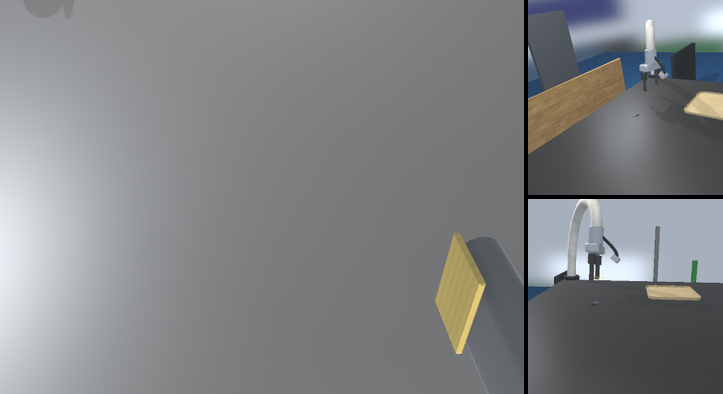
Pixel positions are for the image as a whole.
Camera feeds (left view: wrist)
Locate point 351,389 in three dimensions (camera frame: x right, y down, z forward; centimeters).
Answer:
(4.2, 9.0, 25.8)

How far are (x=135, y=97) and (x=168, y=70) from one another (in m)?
0.012

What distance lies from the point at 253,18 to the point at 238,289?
0.102 metres

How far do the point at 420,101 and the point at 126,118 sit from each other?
0.088 meters

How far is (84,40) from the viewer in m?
0.137

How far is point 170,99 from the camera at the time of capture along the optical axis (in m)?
0.151

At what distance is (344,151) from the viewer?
0.173 m

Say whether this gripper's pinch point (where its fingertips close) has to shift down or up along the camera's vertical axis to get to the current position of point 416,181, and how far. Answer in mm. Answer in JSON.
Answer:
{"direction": "up", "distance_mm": 22}

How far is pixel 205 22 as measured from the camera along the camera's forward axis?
0.459ft

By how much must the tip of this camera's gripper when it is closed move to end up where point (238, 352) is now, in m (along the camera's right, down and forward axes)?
(0.004, 0.048, 0.110)

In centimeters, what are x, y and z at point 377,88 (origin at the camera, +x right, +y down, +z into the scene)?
(3.4, -3.2, 16.1)

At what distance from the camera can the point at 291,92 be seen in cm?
15.7

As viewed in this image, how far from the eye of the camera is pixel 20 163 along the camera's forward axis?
0.154 metres

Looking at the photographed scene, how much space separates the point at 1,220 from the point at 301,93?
0.100 m

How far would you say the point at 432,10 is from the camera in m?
0.150

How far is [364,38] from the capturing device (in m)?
0.151

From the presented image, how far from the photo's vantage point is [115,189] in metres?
0.166

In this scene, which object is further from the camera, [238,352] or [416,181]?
[238,352]

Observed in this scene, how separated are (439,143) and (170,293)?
0.107m

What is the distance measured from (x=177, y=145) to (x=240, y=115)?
2.1cm

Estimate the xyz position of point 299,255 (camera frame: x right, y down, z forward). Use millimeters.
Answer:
(13, 21, 197)
